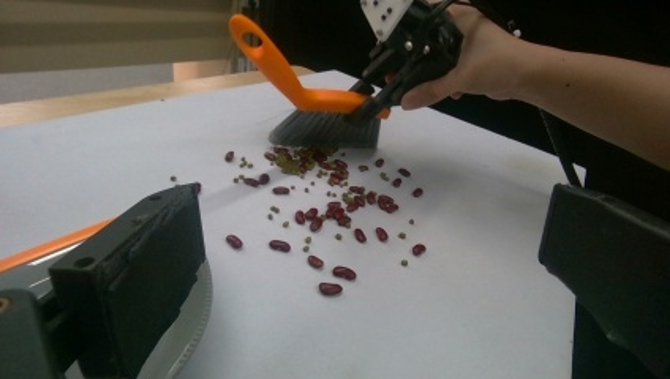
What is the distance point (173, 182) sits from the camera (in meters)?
0.31

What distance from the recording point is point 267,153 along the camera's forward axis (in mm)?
374

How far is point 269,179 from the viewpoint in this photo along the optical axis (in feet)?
1.11

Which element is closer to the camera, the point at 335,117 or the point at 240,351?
the point at 240,351

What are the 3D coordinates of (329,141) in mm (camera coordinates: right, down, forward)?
(-7, -58, 409)

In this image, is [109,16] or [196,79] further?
[109,16]

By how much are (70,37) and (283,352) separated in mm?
1558

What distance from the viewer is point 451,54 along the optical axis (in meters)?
0.31

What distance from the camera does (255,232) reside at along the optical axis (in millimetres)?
273

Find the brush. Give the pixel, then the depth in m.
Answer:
(316,111), 0.359 m

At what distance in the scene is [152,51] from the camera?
1.49 metres

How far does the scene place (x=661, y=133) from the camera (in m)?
0.30

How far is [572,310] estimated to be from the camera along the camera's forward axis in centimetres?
26.8

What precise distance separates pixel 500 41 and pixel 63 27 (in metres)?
1.51

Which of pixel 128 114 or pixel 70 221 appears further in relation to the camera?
pixel 128 114

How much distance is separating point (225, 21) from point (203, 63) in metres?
0.24

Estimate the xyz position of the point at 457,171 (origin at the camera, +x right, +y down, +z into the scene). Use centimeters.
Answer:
(15.8, -2.4, 44.2)

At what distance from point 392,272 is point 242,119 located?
0.29 meters
